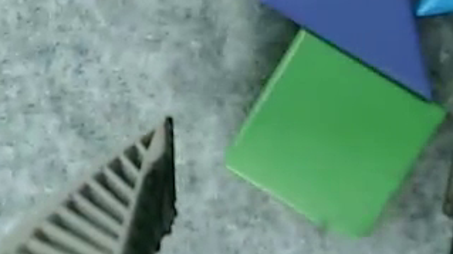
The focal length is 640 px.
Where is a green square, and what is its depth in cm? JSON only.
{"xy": [331, 136], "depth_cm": 13.8}
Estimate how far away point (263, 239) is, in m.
0.15
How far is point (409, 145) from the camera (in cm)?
13.6
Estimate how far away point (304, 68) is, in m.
0.14
